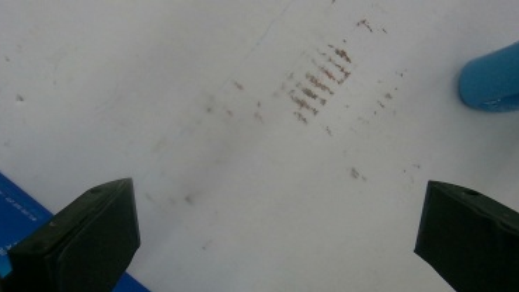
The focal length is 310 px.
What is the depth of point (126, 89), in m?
0.245
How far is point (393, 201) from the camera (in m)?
0.271
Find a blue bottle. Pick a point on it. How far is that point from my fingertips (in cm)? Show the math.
Where the fingertips would meet: pixel (271, 188), depth ≈ 11.4 cm
Blue bottle: pixel (500, 86), depth ≈ 23.4 cm
Forward = object depth − fingertip depth = 23.4 − 11.4 = 12.0 cm
Right of the fingertips ≈ 18.8 cm
Down from the fingertips ≈ -7.1 cm
Total distance = √(forward² + right² + down²) = √(12.0² + 18.8² + (-7.1)²) = 23.4 cm
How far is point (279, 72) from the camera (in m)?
0.257
